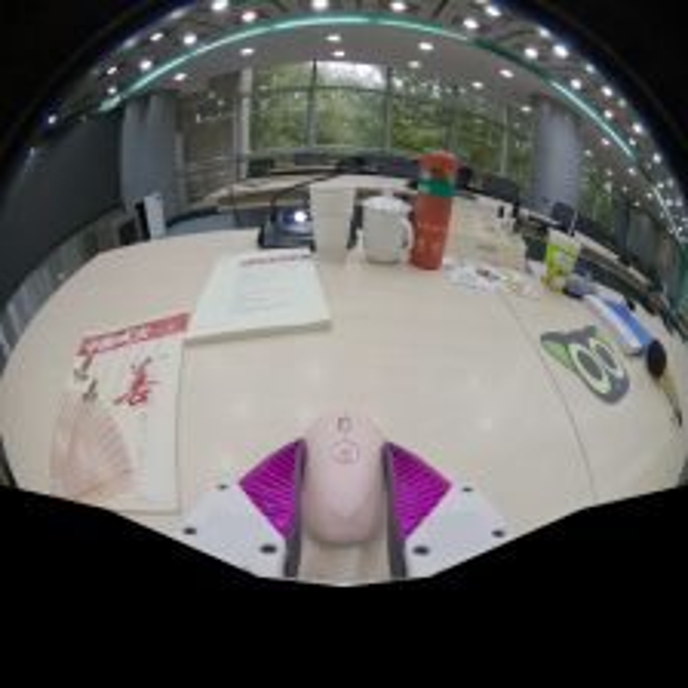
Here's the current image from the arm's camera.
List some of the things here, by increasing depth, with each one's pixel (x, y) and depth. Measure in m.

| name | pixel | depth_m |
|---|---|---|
| white paper booklet | [247, 293] | 0.362 |
| green paper cup | [563, 250] | 0.378 |
| red thermos bottle | [434, 201] | 0.387 |
| white plastic cup | [333, 204] | 0.399 |
| white ceramic mug | [388, 231] | 0.421 |
| sticker sheet | [465, 271] | 0.477 |
| beige box | [474, 234] | 0.523 |

